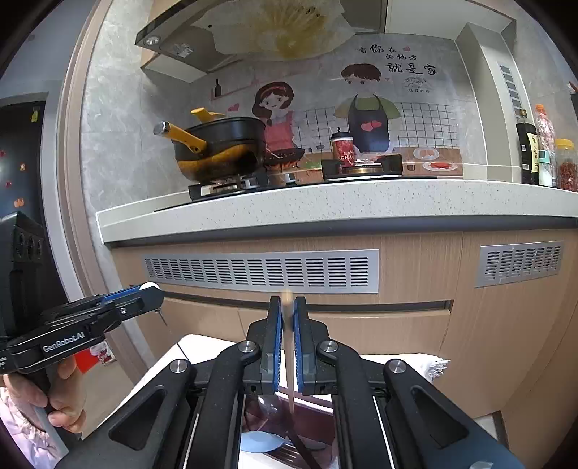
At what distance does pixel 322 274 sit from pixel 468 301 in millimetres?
293

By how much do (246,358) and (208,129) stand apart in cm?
60.8

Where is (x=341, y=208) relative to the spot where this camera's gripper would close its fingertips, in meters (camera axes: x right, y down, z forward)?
(0.076, -0.089, 0.183)

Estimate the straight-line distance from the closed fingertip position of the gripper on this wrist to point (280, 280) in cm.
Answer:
28.1

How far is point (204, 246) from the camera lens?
44.1 centimetres

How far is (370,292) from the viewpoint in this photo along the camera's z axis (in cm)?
36.1

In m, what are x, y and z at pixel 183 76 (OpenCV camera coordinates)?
(-0.536, -0.866, 0.798)

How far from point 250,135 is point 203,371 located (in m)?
0.637

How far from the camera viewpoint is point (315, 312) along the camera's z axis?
1.372 ft

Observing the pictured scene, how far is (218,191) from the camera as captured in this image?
68.8cm

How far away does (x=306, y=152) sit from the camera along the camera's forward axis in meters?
0.861

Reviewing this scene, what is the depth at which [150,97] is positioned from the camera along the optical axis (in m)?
0.676

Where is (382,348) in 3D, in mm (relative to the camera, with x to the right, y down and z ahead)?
(190, 210, 387)

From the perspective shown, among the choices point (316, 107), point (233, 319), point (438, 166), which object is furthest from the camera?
point (316, 107)

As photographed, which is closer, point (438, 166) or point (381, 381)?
point (381, 381)

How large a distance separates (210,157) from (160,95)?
60.8cm

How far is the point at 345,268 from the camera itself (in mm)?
363

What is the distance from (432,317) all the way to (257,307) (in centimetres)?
35.8

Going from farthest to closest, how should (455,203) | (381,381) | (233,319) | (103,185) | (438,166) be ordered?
(438,166) > (103,185) > (233,319) > (455,203) > (381,381)

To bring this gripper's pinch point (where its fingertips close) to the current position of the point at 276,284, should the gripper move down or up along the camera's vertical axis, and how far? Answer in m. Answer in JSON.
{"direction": "down", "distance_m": 0.038}

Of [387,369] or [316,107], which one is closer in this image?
[387,369]

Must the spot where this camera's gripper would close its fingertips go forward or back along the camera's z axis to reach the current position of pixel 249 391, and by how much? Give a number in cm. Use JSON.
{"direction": "back", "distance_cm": 6.2}

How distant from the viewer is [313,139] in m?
0.835

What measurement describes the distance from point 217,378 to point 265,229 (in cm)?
33.3

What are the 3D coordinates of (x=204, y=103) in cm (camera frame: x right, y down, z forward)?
(-42.9, -72.6, 91.4)

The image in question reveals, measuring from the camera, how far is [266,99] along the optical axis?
0.830 meters

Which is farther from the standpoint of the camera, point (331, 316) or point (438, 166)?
point (438, 166)
